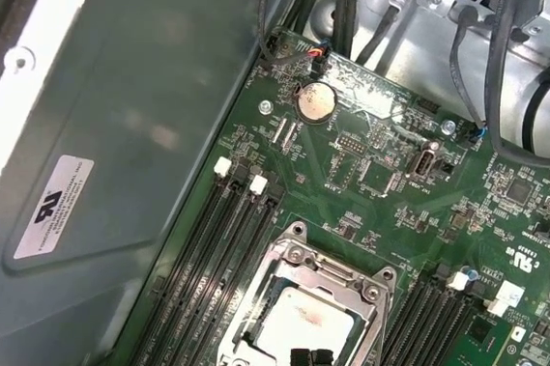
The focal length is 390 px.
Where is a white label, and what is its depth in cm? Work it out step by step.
Location: (69, 178)
Endpoints: (32, 255), (78, 157)
Size in pixels = √((78 - 32)² + (255 - 157)²) = 108 px
True size ≈ 3.0 cm
Depth = focal length × true size / size in pixels = 390 × 3.0 / 108 = 10.8 cm
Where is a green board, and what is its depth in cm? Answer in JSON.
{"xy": [375, 214], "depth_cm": 21.2}
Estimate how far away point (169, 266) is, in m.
0.215
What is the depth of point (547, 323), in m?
0.213
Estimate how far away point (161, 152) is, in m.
0.157
